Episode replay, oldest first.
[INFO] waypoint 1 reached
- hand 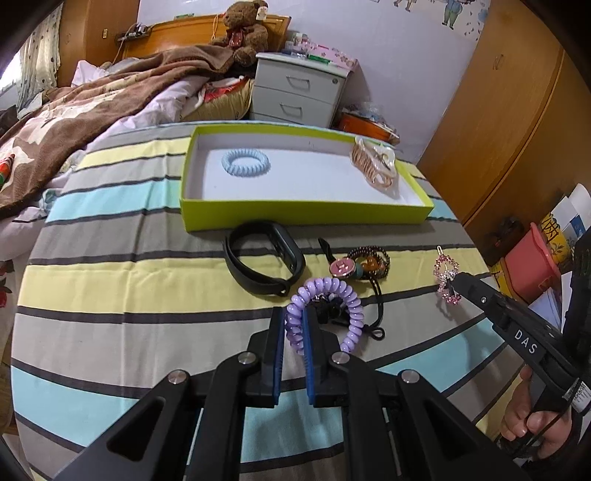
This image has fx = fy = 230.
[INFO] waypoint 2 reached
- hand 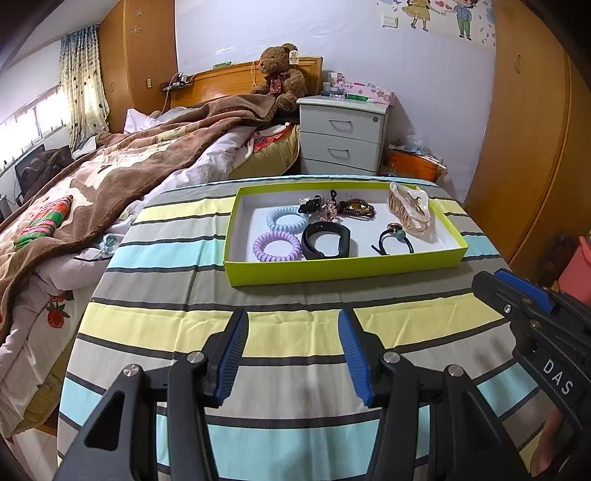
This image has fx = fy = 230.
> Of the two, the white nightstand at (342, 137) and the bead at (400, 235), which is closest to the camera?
bead
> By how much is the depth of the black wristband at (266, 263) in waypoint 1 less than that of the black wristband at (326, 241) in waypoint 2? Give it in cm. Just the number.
8.7
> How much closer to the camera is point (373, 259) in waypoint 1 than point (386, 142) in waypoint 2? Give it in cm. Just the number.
97.0
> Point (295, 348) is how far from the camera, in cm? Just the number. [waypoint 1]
12.7
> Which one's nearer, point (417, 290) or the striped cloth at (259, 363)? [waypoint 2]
striped cloth at (259, 363)
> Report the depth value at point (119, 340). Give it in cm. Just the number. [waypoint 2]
16.8
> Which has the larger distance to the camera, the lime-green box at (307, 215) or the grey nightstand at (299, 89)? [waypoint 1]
grey nightstand
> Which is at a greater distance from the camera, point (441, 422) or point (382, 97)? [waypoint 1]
point (382, 97)
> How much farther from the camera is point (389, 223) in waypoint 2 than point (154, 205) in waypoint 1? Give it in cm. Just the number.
10.6
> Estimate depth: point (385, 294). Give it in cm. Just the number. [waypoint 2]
21.1
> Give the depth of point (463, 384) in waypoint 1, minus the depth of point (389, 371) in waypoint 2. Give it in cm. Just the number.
7.4
